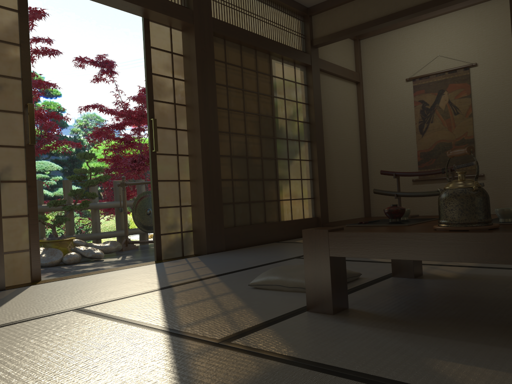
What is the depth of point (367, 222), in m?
2.193
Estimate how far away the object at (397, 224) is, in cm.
215.3
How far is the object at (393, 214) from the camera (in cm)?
209.9
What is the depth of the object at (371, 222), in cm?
218.5
